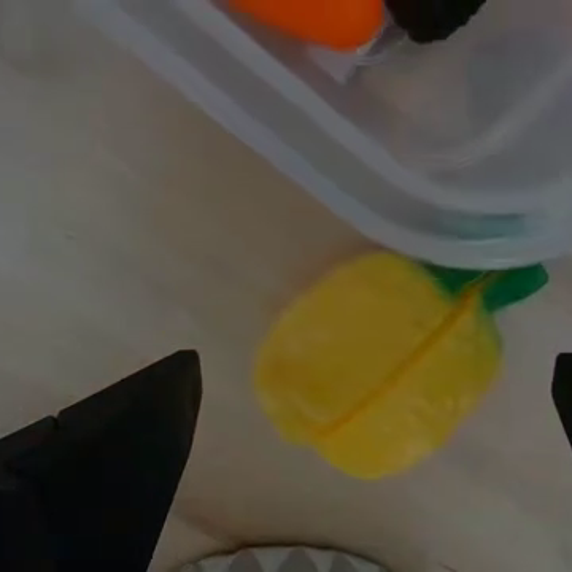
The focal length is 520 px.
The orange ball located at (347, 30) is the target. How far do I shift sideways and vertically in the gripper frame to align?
0.008m to the left, 0.068m up.
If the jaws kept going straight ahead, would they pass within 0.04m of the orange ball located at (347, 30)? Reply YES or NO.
NO.
